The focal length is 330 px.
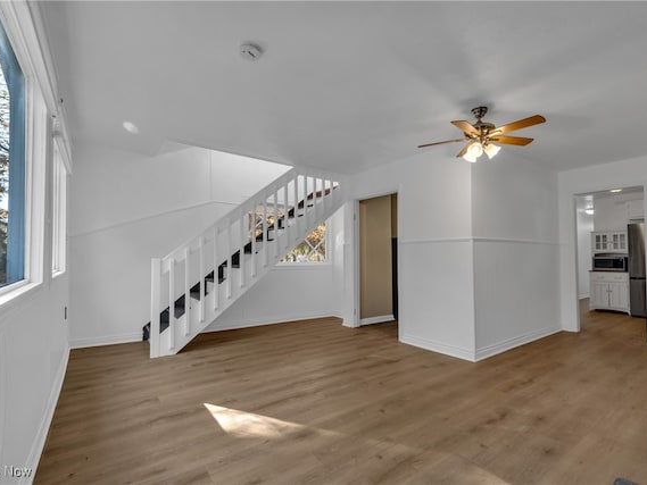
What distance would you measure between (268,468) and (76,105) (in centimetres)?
330

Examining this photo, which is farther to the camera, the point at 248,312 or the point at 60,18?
the point at 248,312

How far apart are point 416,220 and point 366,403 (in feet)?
7.79

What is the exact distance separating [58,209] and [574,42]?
4459 millimetres

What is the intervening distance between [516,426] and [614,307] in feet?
19.2

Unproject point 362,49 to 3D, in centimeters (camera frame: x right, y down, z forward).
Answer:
(24, -118, 199)

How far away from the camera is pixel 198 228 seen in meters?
4.85

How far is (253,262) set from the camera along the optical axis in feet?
14.0

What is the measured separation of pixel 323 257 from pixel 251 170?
2055mm

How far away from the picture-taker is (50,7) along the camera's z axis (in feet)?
5.66

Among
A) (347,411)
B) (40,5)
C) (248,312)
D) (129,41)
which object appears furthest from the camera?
(248,312)

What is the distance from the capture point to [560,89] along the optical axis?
2.40 m

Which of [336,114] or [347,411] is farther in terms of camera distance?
[336,114]

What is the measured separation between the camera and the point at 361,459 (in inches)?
70.8

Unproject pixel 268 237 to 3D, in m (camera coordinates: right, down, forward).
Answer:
(-0.80, -0.07, 4.84)

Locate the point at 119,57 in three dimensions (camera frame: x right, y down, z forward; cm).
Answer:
(-132, -120, 215)

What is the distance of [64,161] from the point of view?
10.5 ft

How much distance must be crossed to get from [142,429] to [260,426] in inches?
29.8

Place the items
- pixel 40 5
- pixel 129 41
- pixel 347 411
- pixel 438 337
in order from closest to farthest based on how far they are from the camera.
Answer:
1. pixel 40 5
2. pixel 129 41
3. pixel 347 411
4. pixel 438 337

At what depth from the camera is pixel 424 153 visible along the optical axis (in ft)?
13.0

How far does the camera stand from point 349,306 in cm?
514

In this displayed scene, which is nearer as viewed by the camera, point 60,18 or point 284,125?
point 60,18

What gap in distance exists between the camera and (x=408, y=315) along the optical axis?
416cm
